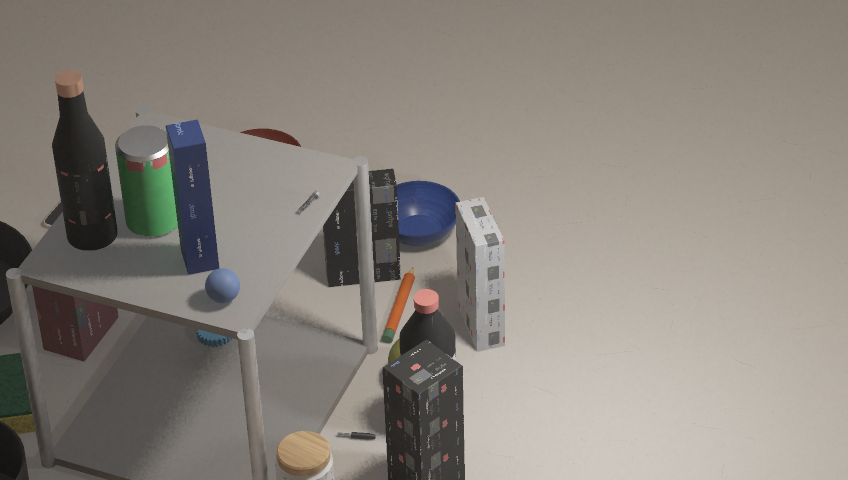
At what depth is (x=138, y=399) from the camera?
3019 millimetres

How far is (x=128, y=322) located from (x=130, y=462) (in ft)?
0.89

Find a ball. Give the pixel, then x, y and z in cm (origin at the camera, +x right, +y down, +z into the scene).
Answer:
(222, 285), at (-22.7, 5.1, 267.3)

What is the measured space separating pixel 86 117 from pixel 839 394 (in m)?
1.03

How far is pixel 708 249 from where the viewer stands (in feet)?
10.59

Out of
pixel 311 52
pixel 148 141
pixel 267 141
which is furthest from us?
pixel 311 52

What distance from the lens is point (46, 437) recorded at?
9.562 feet

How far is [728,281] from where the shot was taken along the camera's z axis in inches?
125.15

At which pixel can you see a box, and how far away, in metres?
[480,273], 3.000 metres

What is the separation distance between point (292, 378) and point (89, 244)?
15.41 inches

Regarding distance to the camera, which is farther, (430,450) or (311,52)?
(311,52)

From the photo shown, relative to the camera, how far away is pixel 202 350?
10.122 ft

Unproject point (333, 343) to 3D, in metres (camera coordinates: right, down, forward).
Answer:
(-0.118, 0.135, 3.089)

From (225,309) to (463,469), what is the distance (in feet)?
1.30

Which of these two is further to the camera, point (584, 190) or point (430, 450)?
point (584, 190)

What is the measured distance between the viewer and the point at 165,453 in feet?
9.66

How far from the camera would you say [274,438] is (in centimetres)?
296.1

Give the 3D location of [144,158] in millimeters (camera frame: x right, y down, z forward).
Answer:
(-320, -93, 2711)

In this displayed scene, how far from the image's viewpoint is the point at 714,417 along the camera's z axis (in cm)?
298.6
